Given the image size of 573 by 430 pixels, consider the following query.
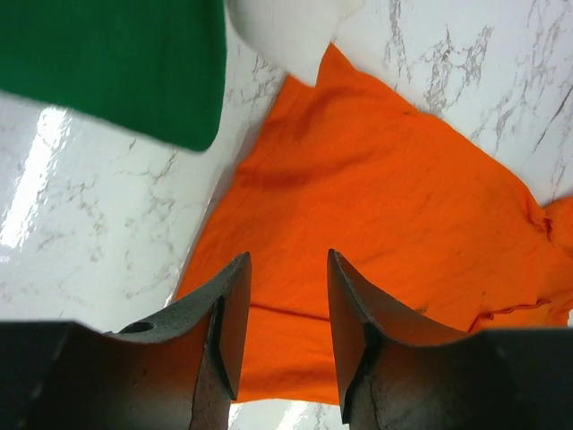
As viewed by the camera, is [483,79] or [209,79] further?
[483,79]

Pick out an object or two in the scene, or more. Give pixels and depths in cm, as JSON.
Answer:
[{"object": "white cloth", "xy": [286, 31], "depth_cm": 12.5}, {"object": "green t-shirt", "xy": [116, 63], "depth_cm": 9.9}]

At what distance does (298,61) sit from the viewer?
135mm

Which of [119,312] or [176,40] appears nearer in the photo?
[176,40]

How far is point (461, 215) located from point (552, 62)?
181 millimetres

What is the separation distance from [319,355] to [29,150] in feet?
0.997

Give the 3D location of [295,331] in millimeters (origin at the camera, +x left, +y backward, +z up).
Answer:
(-4, -339, -111)

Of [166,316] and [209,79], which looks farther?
[209,79]

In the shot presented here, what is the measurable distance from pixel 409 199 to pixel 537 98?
18.5cm

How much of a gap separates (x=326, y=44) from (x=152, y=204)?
166 millimetres

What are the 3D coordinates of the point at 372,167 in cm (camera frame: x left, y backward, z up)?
(-7.1, -30.9, 4.3)

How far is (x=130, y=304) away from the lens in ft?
0.871

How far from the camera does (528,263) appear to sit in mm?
468

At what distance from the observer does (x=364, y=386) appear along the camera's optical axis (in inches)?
2.84

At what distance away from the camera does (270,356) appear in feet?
1.107

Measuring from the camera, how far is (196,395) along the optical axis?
65 millimetres

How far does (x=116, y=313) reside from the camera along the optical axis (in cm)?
26.4

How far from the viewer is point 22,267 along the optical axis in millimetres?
227
